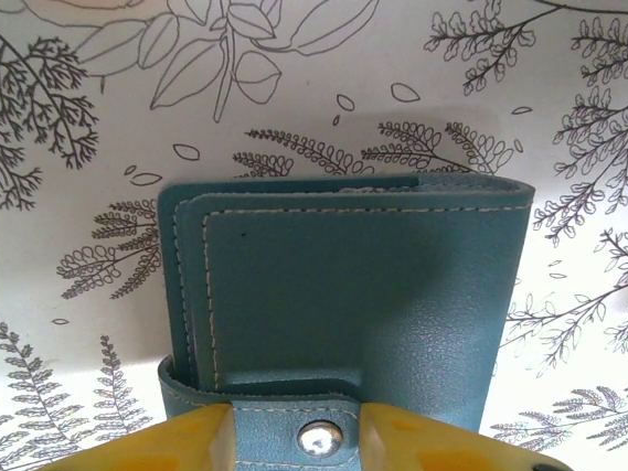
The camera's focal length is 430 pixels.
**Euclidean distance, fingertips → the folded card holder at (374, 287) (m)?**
0.035

